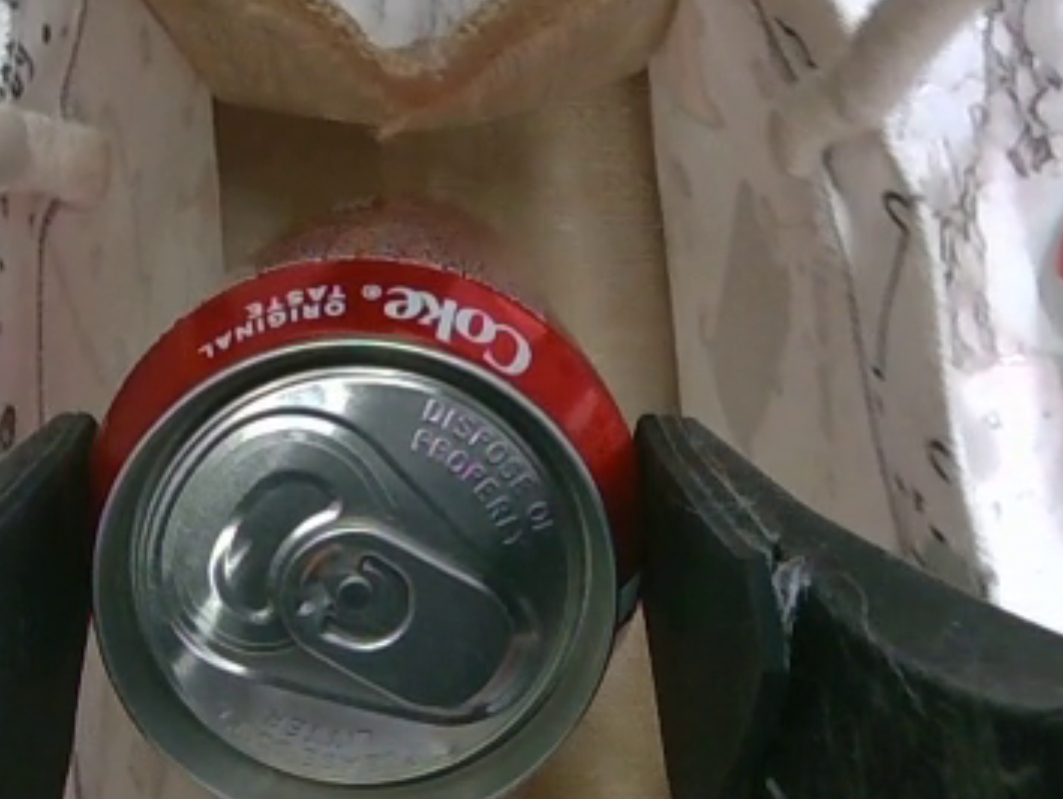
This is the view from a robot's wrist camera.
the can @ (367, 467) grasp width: 0.060 metres
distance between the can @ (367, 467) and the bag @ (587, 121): 0.211 metres
